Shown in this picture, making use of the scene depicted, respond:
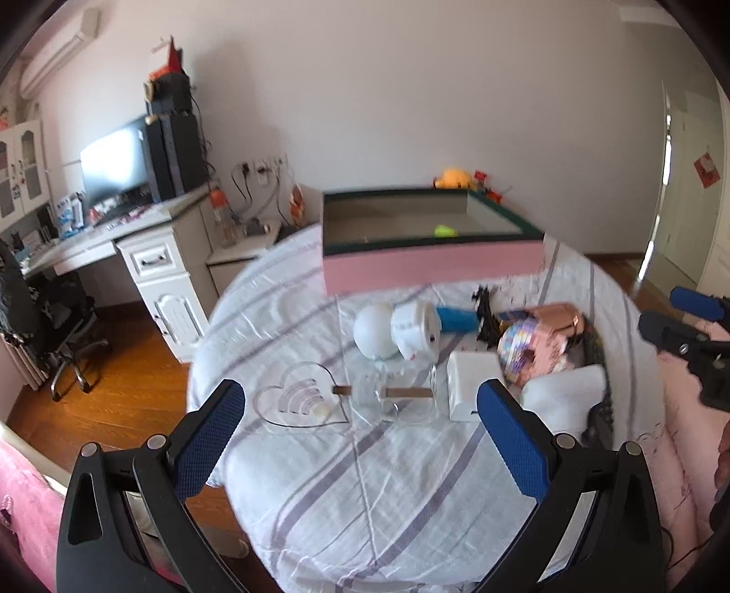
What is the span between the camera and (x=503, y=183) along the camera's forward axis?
1396 millimetres

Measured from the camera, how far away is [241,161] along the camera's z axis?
1188mm

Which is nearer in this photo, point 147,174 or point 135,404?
point 147,174

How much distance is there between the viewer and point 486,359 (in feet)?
0.627

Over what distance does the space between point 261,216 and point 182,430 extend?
144.2 centimetres

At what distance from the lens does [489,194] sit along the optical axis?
1.259 m

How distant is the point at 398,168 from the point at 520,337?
1338 mm

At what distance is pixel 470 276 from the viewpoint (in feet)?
1.034

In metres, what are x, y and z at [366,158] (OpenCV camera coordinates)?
(0.039, -0.703, 1.272)

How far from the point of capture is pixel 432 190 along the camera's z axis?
0.481 m

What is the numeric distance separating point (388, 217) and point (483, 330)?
0.323 metres

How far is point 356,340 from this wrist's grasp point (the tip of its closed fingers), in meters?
0.094

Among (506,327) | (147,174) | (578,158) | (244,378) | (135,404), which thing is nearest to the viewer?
(244,378)

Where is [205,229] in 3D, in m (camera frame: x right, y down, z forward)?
(-0.664, -0.306, 1.065)

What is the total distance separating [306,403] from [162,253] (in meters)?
0.983

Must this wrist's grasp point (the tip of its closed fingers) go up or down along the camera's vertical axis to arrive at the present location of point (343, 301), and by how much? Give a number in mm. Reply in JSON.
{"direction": "up", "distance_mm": 33}

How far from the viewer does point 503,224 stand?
15.20 inches

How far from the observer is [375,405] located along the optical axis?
7.41 inches

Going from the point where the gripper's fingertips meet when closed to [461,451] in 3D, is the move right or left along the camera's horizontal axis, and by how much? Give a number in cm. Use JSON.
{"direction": "right", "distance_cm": 6.5}

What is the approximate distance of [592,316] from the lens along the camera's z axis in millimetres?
239

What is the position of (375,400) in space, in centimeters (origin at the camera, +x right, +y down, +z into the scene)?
(1.2, 7.1, 19.2)

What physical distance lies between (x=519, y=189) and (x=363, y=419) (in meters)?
1.760

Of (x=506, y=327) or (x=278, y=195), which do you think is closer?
(x=506, y=327)

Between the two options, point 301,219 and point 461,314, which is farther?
point 301,219

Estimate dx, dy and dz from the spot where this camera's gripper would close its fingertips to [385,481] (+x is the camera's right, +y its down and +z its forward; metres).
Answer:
(0.017, 0.073, 0.010)

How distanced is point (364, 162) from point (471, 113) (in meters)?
0.657

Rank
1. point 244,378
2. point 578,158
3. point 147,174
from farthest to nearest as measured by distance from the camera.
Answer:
point 578,158
point 147,174
point 244,378
